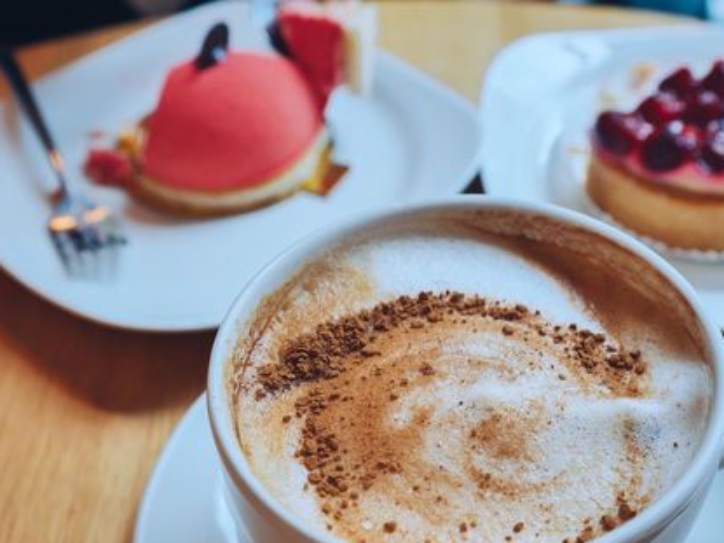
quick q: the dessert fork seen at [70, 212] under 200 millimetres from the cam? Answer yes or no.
No.
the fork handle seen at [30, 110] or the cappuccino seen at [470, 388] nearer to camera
The cappuccino.
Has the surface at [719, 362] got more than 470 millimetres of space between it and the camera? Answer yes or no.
No.
